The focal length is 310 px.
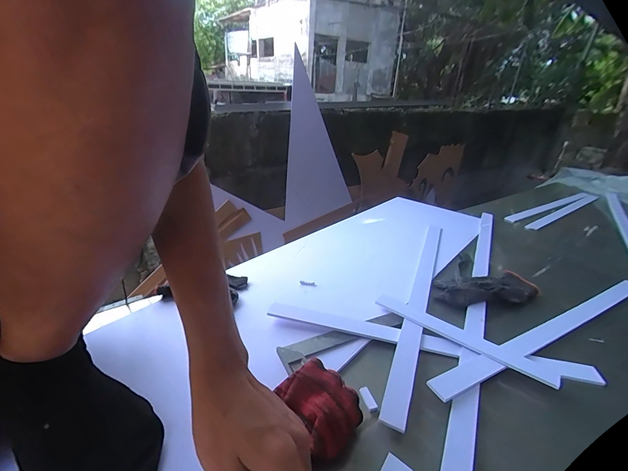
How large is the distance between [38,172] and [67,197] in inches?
0.57

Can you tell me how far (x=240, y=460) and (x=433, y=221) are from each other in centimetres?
75.9

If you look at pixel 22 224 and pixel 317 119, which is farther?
pixel 317 119

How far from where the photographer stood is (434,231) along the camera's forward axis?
79.6cm

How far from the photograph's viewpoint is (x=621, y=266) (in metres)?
0.629

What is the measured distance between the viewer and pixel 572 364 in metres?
0.407

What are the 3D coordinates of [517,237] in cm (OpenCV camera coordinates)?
(51.9, 0.5, 79.9)

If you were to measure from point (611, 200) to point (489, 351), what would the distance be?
1.059 m

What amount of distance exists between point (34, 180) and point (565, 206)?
1286 mm

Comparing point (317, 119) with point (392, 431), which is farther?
point (317, 119)

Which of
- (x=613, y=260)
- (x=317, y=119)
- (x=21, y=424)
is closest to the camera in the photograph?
(x=21, y=424)

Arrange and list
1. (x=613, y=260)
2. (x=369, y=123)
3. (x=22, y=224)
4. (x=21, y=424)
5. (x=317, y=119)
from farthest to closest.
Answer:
(x=369, y=123), (x=317, y=119), (x=613, y=260), (x=21, y=424), (x=22, y=224)

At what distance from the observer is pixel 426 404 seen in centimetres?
34.9

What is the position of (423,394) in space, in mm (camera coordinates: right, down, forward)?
(124, 181, 357)

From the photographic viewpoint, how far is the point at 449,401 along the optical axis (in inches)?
13.66

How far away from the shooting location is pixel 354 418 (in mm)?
310

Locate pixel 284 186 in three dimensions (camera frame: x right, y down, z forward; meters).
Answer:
(-0.122, -0.202, 1.272)

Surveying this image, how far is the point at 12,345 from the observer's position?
0.258 m

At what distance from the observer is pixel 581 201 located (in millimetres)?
1050

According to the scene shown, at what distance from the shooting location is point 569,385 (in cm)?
38.0

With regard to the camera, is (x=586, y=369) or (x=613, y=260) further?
(x=613, y=260)

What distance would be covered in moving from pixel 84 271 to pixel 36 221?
4.4 centimetres

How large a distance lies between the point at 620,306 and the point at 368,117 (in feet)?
3.858
